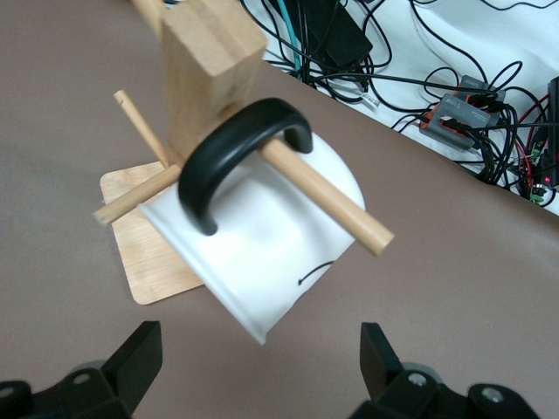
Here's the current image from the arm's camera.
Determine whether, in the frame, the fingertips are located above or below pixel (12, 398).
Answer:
above
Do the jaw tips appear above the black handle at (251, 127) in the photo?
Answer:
nope
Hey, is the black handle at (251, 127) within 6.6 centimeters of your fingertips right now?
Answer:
nope
